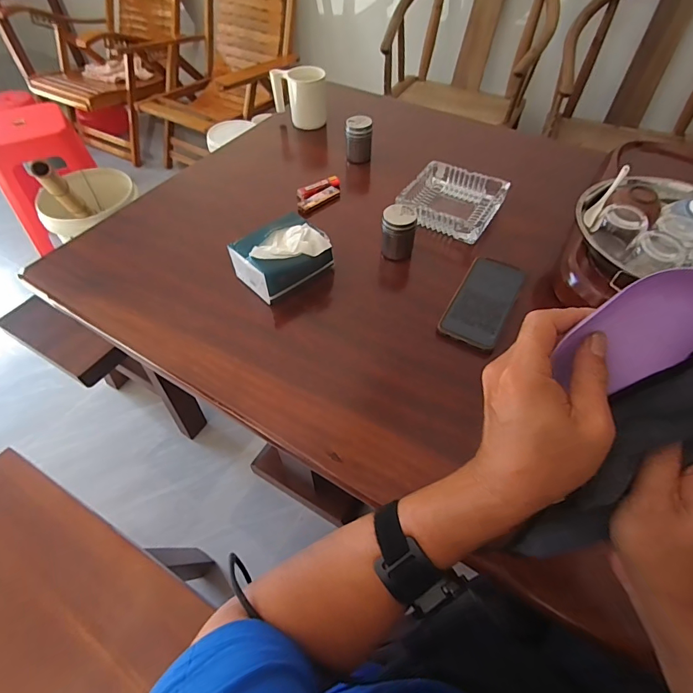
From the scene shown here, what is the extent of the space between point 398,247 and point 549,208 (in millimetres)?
262

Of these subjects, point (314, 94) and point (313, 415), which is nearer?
point (313, 415)

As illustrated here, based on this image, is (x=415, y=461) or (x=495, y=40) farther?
(x=495, y=40)

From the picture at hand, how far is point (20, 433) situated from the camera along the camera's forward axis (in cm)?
121.4

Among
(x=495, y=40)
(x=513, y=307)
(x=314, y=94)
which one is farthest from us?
(x=495, y=40)

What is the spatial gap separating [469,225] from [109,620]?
78.7 centimetres

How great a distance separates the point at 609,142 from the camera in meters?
1.242

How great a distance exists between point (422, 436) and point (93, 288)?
502 millimetres

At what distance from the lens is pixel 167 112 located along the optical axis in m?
1.765

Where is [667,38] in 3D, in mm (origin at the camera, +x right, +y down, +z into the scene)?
(955, -916, 1209)

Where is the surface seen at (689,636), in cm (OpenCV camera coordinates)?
(21.7, 18.3, 25.7)

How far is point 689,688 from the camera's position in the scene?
26.9cm

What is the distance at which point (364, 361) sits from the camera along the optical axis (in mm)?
510

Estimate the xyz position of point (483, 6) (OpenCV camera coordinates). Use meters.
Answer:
(0.477, -1.182, 1.415)

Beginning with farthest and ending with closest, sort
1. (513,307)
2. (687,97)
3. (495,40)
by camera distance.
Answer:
1. (495,40)
2. (687,97)
3. (513,307)

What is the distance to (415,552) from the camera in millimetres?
282

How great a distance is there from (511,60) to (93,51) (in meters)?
2.017

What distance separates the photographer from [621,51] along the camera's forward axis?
126.8cm

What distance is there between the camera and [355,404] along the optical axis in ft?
1.557

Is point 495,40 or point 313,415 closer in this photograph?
point 313,415

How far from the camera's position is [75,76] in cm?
200.8

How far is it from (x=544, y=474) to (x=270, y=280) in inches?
15.89

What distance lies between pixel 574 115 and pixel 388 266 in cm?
127.3
